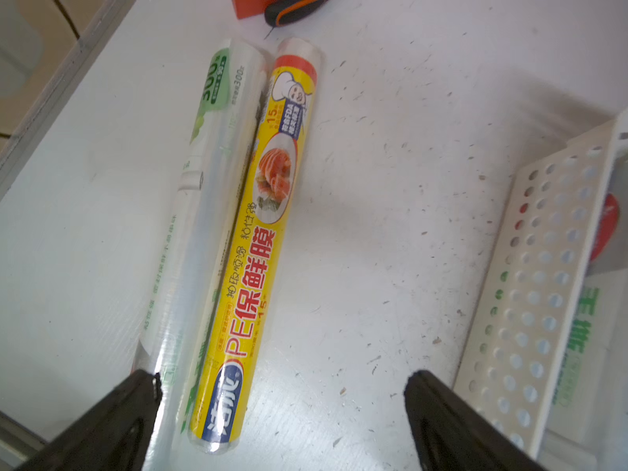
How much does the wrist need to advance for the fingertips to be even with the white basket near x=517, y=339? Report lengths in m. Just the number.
0.073

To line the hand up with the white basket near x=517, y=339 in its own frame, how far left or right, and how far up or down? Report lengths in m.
0.168 right and 0.059 down

